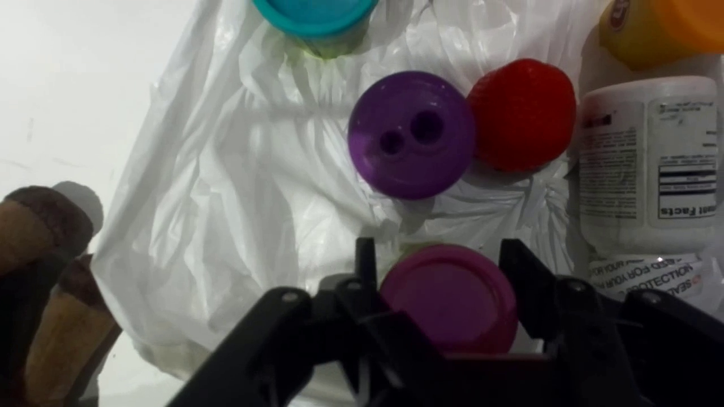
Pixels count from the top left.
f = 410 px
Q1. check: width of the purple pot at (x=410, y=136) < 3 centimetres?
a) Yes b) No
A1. b)

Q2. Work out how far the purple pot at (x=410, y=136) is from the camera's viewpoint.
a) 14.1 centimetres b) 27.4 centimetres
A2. a)

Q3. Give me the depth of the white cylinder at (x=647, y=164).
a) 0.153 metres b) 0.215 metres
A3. a)

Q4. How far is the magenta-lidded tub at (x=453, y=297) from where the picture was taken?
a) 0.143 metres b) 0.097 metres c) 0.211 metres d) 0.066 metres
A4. a)

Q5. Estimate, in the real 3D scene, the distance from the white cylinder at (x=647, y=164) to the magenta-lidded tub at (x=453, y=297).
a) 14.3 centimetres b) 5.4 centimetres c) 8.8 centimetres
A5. c)

